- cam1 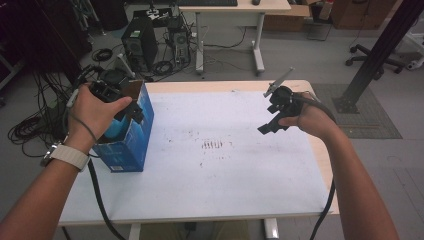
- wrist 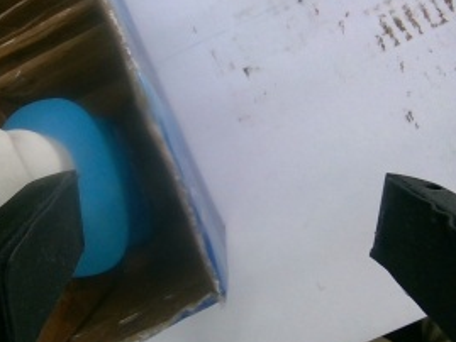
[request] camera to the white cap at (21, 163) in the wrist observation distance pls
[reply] ~0.116 m
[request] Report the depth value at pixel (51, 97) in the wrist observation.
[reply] ~0.265 m
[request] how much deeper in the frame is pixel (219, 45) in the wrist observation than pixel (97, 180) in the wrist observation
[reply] ~0.169 m
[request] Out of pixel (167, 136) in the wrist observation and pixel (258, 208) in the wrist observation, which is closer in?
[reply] pixel (167, 136) in the wrist observation
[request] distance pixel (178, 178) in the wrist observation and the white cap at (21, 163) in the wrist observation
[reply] ~0.061 m
